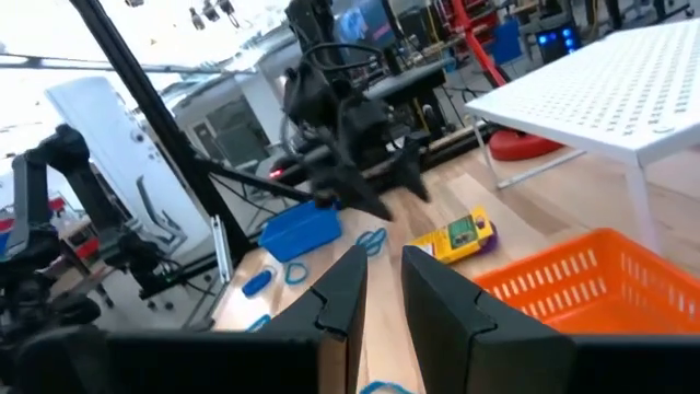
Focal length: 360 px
A puck slides from the orange tray located at (x=596, y=286) horizontally toward the left border of the image. Will it go over the image's central vertical line?
yes
With the least rotation, the arm should get the orange tray located at (x=596, y=286) off the edge of the image. Should the camera yaw left or right?
left
